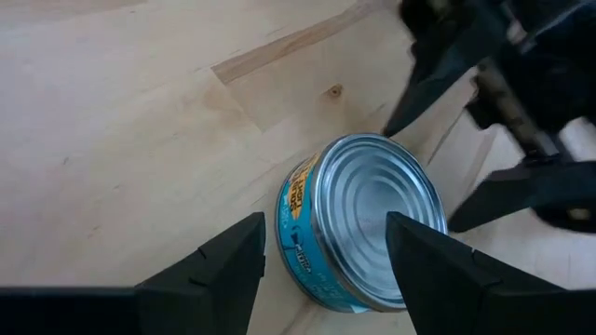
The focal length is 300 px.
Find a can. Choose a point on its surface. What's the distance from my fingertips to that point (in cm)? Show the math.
Where the fingertips would meet: at (328, 223), depth ≈ 11.0 cm
Can: at (360, 180), depth ≈ 13.1 cm
Forward = object depth - fingertip depth = 13.1 - 11.0 = 2.1 cm
Right of the fingertips ≈ 1.6 cm
Down from the fingertips ≈ -1.5 cm
Straight-line distance = √(forward² + right² + down²) = √(2.1² + 1.6² + (-1.5)²) = 3.0 cm
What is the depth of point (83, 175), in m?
0.110
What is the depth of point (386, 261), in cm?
12.3
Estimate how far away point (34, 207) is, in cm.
10.0
